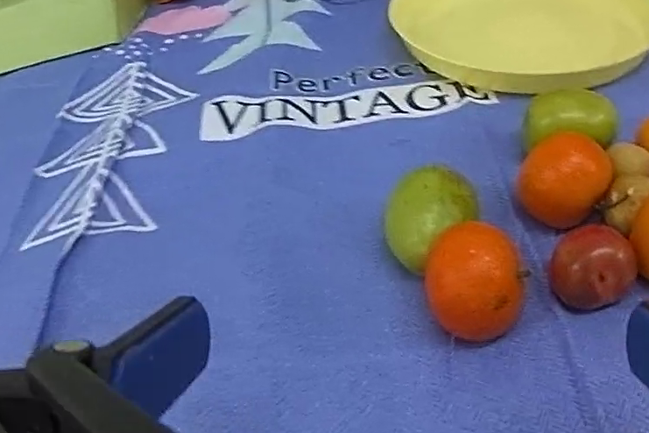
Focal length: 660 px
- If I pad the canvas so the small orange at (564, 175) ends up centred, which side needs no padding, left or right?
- left
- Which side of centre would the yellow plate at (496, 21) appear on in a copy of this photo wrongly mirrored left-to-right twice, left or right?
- right
